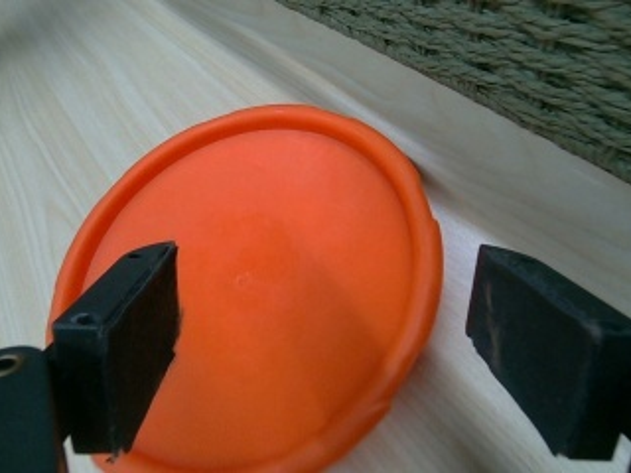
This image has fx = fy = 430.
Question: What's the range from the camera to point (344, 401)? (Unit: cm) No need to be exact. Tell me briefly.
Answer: 13 centimeters, roughly.

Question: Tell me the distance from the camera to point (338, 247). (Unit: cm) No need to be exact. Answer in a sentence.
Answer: I'd say 16 centimeters.

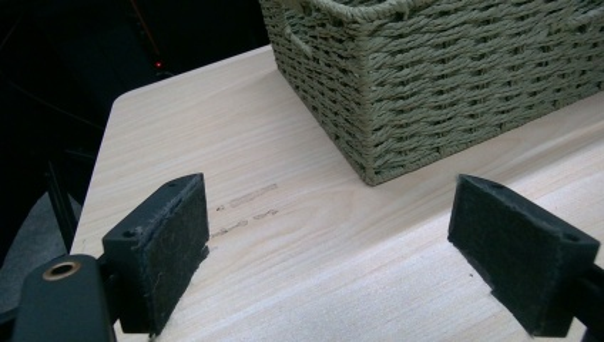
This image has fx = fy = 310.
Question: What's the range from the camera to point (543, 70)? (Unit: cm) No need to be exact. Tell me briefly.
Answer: 22 centimeters, roughly.

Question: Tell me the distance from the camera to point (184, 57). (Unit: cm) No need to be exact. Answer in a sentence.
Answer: I'd say 126 centimeters.

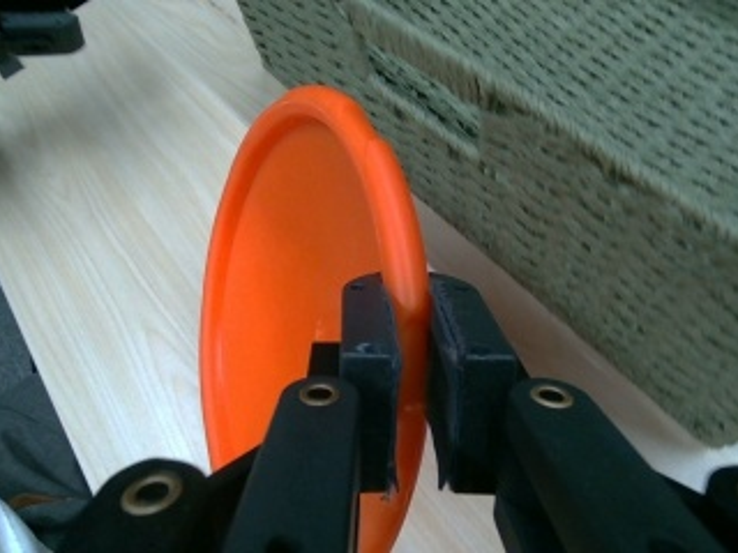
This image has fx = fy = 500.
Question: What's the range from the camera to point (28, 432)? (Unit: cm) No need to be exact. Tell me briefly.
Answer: 38 centimeters, roughly.

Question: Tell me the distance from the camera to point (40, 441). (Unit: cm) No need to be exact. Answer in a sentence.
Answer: I'd say 37 centimeters.

